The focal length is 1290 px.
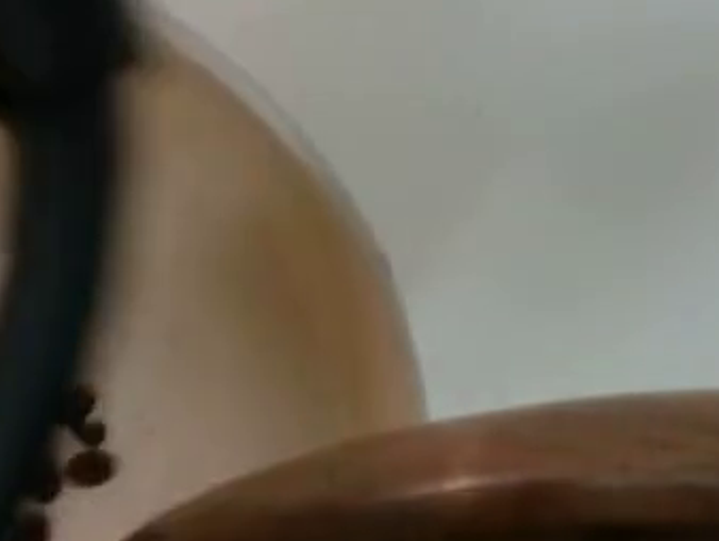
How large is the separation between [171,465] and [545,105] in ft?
0.40

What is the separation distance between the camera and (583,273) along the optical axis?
31.4 cm

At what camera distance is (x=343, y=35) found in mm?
306

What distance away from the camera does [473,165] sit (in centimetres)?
31.0

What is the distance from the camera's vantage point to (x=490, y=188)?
311 mm

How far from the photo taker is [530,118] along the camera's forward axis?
31.3 centimetres

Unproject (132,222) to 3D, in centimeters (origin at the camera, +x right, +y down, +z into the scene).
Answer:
(-5.0, -1.0, 29.5)

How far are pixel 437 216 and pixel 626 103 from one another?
0.181 ft

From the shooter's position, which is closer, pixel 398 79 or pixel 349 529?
pixel 349 529

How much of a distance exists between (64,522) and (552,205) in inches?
5.29

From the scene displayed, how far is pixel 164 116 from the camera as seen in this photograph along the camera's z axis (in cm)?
29.7

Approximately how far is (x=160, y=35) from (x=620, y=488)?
0.20 m

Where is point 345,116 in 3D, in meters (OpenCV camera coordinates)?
(-0.003, -0.036, 0.306)

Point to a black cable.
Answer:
(56, 258)

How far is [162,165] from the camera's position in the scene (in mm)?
297

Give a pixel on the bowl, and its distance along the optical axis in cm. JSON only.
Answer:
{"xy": [264, 322], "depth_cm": 29.9}

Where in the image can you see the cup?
(647, 514)

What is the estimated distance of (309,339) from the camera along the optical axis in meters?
0.30

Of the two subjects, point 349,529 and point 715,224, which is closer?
point 349,529

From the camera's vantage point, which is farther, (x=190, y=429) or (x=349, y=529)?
(x=190, y=429)
